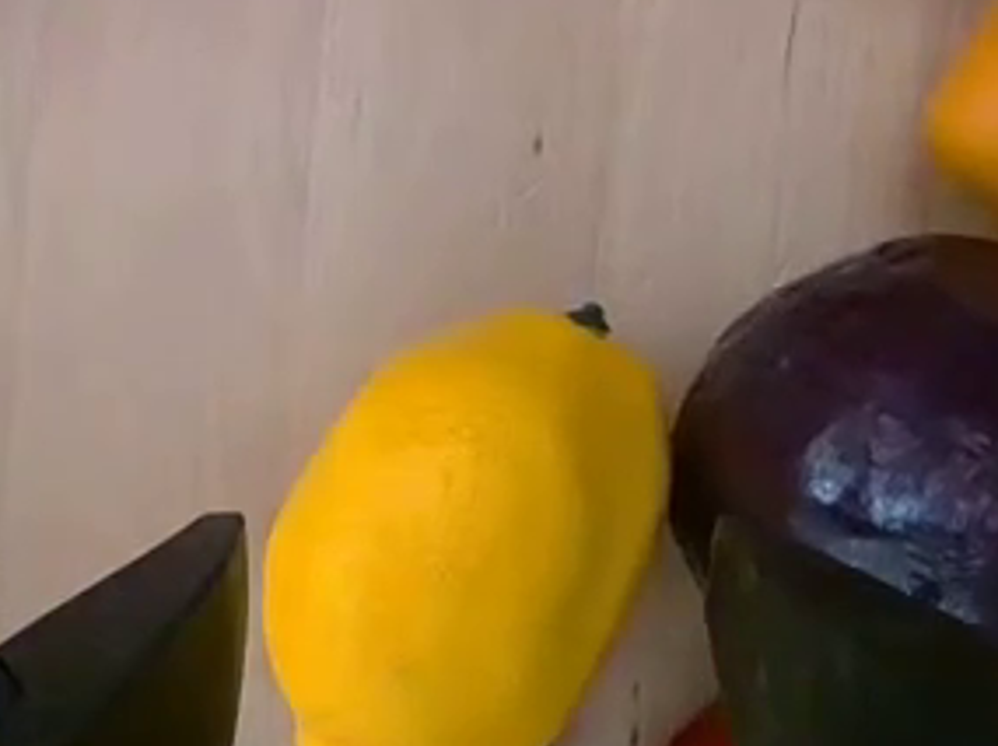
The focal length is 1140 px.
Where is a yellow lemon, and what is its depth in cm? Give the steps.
Position in the image: (460, 551)
Edge pixels: (310, 467), (620, 622)
Size in pixels = √((620 - 310)² + (622 - 467)²) = 347 px
True size ≈ 4.4 cm
Depth = focal length × true size / size in pixels = 1140 × 4.4 / 347 = 14.5 cm
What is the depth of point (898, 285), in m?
0.141
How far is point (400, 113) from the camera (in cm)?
18.2
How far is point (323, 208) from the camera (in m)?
0.183
